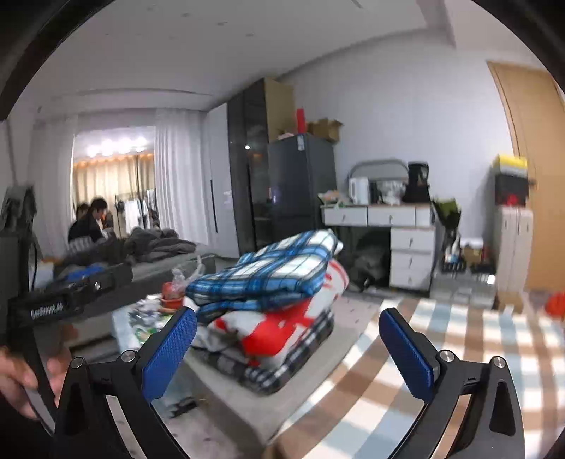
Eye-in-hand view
Q1. Find out if pixel (140, 155) is farther than 1 m from the camera
A1. yes

Q2. i need the depth for pixel (123, 330)
A2. roughly 0.50 m

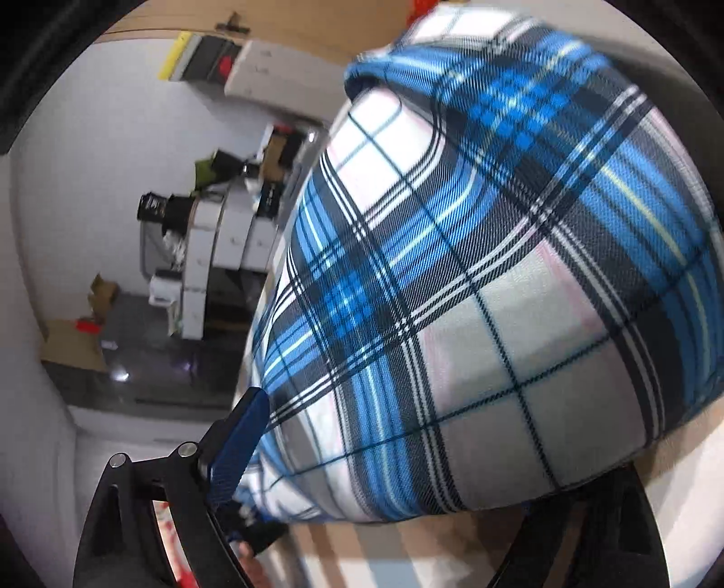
Q3. Find out if pixel (327, 336) is farther than 0.2 m from the camera
A3. no

Q4. i need the depth for pixel (147, 196)
A4. roughly 0.97 m

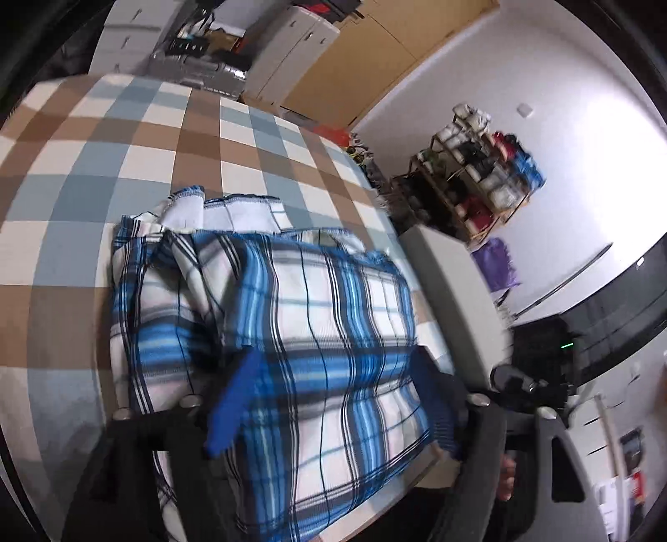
Q5. Find out if pixel (165, 205) is farther than 0.1 m from the camera
A5. yes

Q6. i need the depth for pixel (225, 354)
A6. roughly 0.12 m

